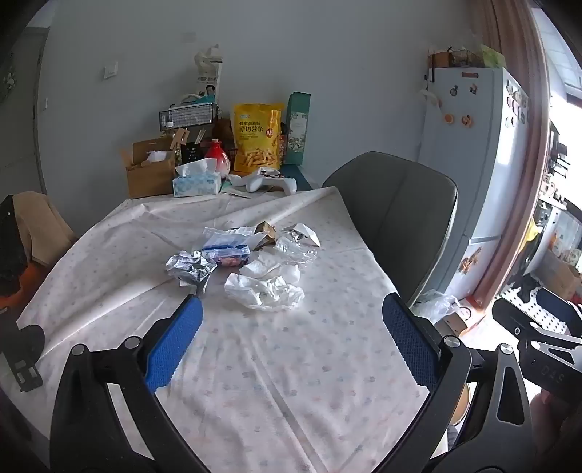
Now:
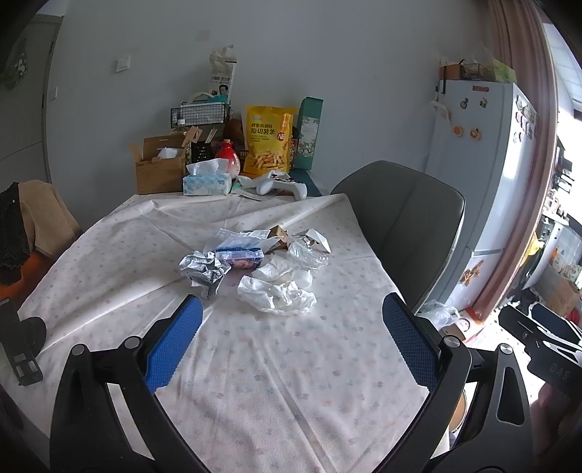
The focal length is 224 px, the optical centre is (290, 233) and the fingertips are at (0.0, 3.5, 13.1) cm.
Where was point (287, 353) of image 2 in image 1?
[275, 349]
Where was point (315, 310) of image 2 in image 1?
[304, 305]
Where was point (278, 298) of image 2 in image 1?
[265, 294]
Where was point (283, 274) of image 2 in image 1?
[271, 270]
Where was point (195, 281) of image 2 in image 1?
[183, 280]
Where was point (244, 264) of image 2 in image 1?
[231, 261]
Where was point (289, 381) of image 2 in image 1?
[277, 378]
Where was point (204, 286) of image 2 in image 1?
[192, 286]
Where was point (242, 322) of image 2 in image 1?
[230, 320]
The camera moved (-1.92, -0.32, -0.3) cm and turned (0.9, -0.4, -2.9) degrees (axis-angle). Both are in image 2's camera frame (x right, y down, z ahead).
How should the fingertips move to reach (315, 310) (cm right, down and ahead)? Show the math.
Same point in image 1: (304, 305)
Lens distortion: too large to triangulate
Depth ≈ 30.3 cm
Right of the camera ≈ 3.5 cm
Down from the camera ≈ 11.0 cm
Offset = (right, down, depth) - fingertips = (3.5, 11.0, 30.3) - (0.0, 3.5, 13.1) = (3.5, 7.5, 17.2) cm
Between the fingers? no
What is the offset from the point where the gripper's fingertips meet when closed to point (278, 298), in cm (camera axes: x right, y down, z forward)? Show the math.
Same point in image 1: (265, 294)
Lens distortion: small
Corrected for the turn = (265, 294) rotated by (-0.9, 0.4, 2.9) degrees = (263, 296)
Shift in x = 263 - 278 = -15 px
Pixels from centre = 263 - 290 = -27 px
Depth = (focal length * move right - pixels from centre * move ahead) / shift = (224 * (-1.92) - (-27) * (-0.3)) / (-15) = (-430.08 - 8.1) / (-15) = -438.18 / (-15) = 29.2 cm
Right of the camera ≈ -1.7 cm
Down from the camera ≈ 8.7 cm
Offset = (right, down, depth) - fingertips = (-1.7, 8.7, 29.2) - (0.0, 3.5, 13.1) = (-1.7, 5.2, 16.1) cm
Between the fingers? no
